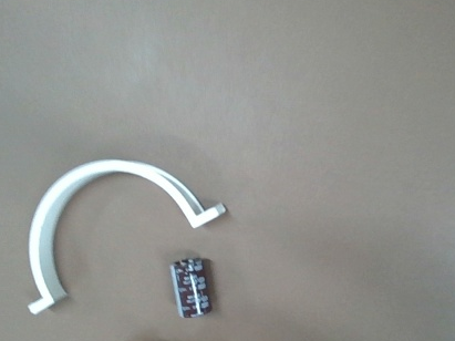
**Can you measure the small dark cylindrical capacitor at (193, 287) to the white curved clip at (60, 194) (inches)?**
5.6 inches

**What is the longest dimension of the small dark cylindrical capacitor at (193, 287) (inches)?**
1.9 inches

**At what distance from the camera does the small dark cylindrical capacitor at (193, 287) appear (inches)?**
14.3 inches

